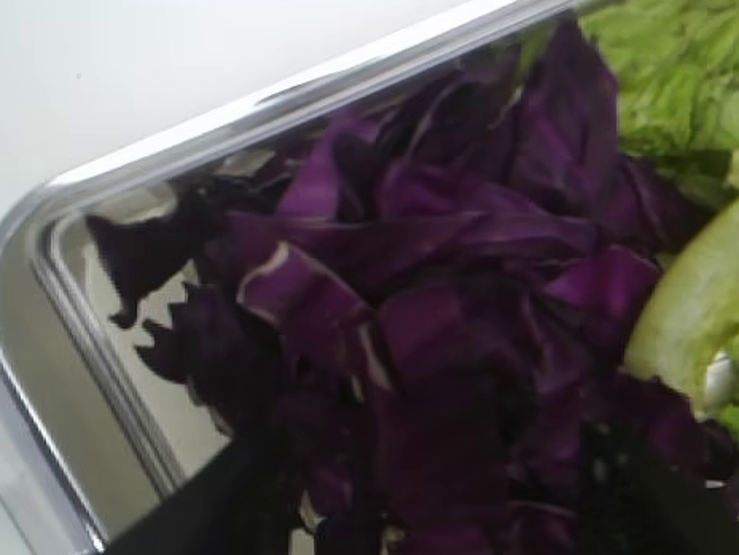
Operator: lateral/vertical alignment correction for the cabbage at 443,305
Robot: right: 0.2 cm, up: 1.9 cm
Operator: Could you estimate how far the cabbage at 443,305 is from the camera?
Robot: 13.8 cm
